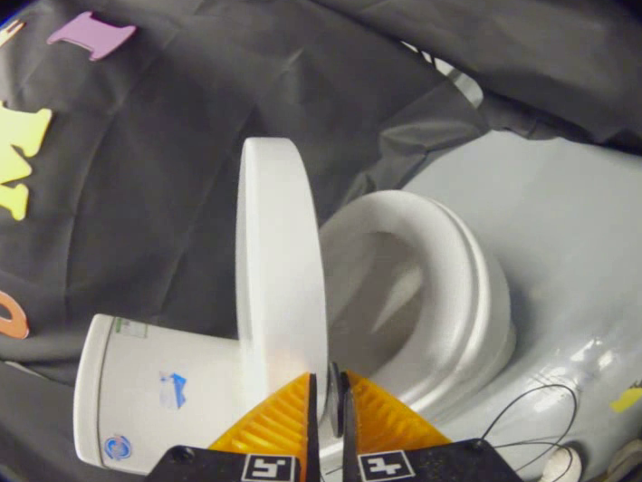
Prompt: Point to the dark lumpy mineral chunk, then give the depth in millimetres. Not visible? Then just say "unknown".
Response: unknown

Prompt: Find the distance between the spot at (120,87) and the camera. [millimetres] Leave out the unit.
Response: 499

